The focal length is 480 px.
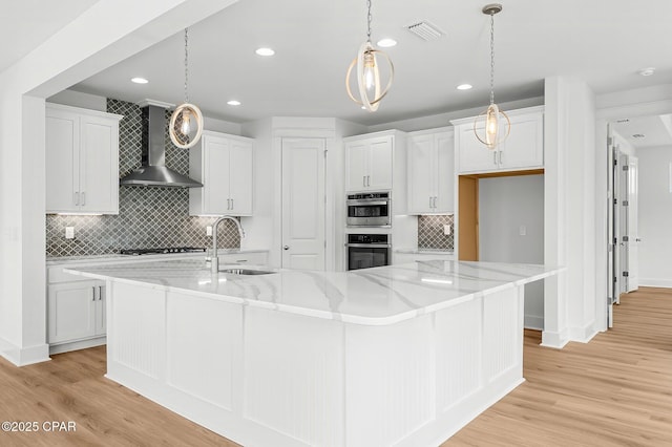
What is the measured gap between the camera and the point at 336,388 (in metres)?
2.24

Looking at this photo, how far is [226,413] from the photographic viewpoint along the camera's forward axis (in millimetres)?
2770

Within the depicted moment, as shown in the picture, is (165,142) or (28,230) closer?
(28,230)

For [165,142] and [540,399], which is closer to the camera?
[540,399]

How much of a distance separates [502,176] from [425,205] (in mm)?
968

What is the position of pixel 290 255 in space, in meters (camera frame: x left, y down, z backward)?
(0.60, 0.42, -6.29)

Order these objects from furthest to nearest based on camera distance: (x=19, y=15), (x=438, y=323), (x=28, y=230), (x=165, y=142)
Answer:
(x=165, y=142)
(x=28, y=230)
(x=19, y=15)
(x=438, y=323)

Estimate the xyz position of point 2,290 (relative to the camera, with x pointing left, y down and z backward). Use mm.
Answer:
(3155, 631, -4543)

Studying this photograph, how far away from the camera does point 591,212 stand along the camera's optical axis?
518 cm

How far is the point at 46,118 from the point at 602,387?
5.35m

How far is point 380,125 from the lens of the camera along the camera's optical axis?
6.84 m

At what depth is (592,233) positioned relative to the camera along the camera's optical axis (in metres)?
5.21

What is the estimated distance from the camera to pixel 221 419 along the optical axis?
2797 millimetres

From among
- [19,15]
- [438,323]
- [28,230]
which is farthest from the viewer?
[28,230]

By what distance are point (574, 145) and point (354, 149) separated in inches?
104

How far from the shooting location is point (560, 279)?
484cm

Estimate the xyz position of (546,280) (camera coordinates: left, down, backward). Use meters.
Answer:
(-2.12, 0.58, -4.83)

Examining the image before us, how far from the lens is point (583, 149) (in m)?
4.96

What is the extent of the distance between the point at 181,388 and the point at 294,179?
3660 millimetres

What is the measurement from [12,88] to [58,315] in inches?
83.2

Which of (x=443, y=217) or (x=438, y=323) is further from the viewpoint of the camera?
(x=443, y=217)

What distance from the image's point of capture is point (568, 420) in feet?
9.83

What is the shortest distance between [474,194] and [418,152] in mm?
865
